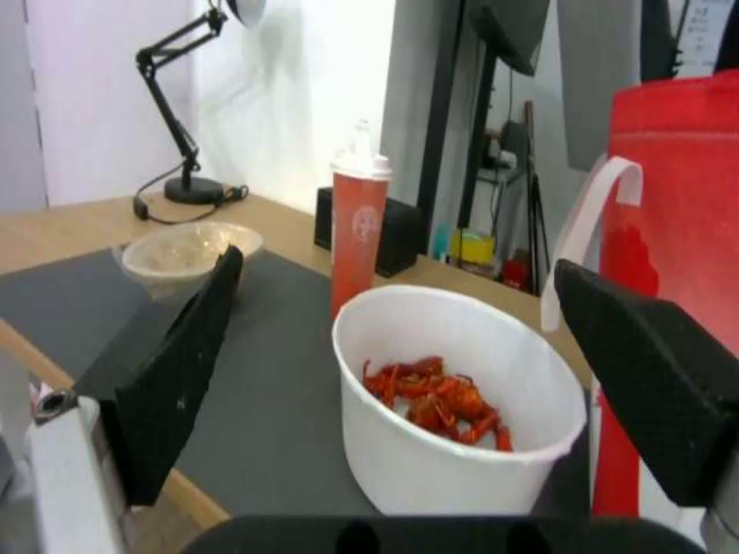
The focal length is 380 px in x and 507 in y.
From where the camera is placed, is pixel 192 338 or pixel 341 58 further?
pixel 341 58

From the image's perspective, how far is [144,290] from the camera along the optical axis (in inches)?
22.13

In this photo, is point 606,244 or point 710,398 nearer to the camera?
point 710,398

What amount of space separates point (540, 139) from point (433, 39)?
6.436 ft

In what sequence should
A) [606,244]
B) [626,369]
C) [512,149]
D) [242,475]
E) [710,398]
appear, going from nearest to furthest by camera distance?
[710,398] < [626,369] < [606,244] < [242,475] < [512,149]

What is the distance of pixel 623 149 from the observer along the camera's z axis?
0.859 feet

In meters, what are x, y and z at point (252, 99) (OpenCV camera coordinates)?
(-0.333, -0.374, 1.051)

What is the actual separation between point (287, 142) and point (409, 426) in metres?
0.873

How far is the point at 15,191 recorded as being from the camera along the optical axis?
101.4 cm

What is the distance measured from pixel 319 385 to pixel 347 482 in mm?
122

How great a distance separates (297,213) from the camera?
3.339ft

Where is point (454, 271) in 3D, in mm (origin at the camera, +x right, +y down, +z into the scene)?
(193, -9, 864)

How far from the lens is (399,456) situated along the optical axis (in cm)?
28.3

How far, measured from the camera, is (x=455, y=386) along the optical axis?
42.3 centimetres

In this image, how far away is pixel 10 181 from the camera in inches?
39.39

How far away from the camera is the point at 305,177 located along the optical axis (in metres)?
1.019

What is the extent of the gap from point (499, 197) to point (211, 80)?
4.300 feet

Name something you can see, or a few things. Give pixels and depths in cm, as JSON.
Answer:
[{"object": "large white bowl", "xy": [461, 401], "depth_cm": 41.8}, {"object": "red paper cup", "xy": [359, 224], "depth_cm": 51.4}]
